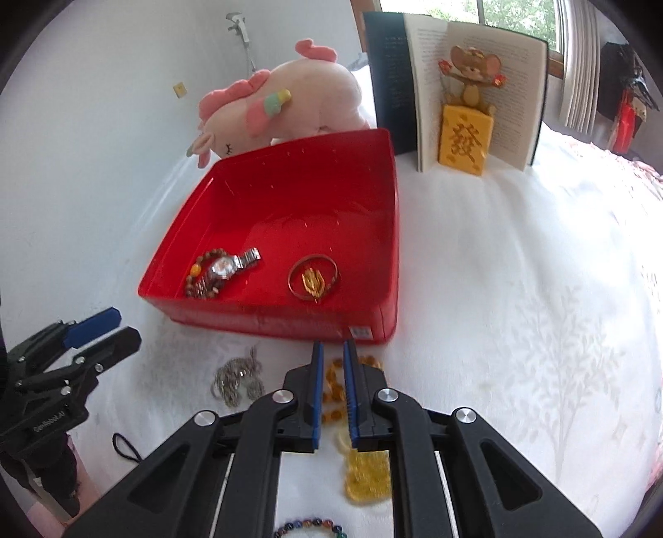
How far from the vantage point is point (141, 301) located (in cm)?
30.4

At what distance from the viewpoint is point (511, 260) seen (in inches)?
8.00

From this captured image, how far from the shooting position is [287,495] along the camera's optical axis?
14.4cm

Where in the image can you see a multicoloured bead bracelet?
[309, 526]

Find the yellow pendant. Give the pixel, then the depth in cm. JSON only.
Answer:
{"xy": [369, 476], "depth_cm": 14.2}

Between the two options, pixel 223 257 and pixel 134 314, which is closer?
pixel 223 257

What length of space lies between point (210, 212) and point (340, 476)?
13.73 inches

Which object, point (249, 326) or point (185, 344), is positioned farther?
point (185, 344)

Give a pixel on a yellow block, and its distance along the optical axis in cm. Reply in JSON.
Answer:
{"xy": [464, 141], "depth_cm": 25.7}

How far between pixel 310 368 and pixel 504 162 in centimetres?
39.1

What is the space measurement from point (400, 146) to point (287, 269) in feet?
0.78

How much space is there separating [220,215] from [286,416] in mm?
340

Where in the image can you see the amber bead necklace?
(334, 389)

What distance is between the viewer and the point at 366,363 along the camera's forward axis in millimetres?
189

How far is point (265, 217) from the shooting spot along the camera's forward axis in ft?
1.05

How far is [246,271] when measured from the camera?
0.28m

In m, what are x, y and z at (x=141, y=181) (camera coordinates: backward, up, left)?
(-0.947, 0.513, 0.962)

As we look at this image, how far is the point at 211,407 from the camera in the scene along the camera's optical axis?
0.652 feet

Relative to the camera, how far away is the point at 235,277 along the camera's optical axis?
274mm

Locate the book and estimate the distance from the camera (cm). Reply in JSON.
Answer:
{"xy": [514, 104], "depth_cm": 19.8}

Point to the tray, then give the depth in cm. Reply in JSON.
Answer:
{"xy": [373, 174], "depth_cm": 30.9}

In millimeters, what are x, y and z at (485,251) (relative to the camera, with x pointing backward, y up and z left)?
(-216, 31, -151)

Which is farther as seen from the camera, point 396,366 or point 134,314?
point 134,314
